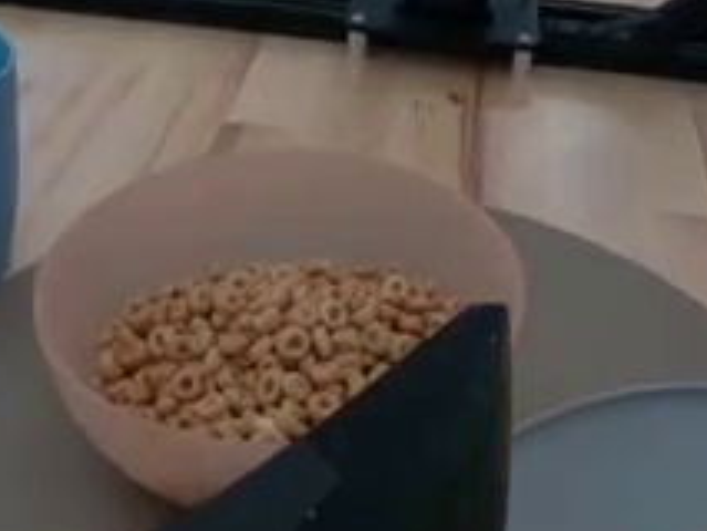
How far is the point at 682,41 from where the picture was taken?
70.1 centimetres

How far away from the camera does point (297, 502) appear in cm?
7.0

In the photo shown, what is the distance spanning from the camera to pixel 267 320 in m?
0.402

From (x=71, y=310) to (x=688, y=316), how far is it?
271 millimetres

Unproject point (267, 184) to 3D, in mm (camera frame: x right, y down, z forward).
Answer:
(-35, -36, 480)

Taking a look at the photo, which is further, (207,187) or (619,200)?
(619,200)

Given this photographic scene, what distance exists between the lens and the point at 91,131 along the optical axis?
2.035 feet

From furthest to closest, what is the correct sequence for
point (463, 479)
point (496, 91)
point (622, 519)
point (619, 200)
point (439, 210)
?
point (496, 91) > point (619, 200) > point (439, 210) > point (622, 519) > point (463, 479)

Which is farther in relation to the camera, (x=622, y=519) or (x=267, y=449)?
(x=622, y=519)

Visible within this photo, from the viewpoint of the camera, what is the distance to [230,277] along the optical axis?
1.447ft

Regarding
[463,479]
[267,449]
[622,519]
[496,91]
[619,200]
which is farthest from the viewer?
[496,91]

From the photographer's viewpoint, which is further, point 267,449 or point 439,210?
point 439,210

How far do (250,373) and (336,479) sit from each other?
1.076 ft

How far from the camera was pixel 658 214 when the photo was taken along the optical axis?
0.571m

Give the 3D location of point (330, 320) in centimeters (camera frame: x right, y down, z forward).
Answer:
(-0.7, 1.9, 40.2)

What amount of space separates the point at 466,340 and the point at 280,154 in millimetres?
391

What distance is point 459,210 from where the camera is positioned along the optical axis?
0.452 meters

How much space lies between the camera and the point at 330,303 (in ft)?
1.348

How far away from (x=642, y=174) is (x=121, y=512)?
342 mm

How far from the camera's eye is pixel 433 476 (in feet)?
0.240

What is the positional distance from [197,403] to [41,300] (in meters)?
0.066

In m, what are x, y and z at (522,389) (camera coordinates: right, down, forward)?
(0.073, 0.053, 0.458)

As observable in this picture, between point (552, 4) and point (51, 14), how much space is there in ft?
1.091
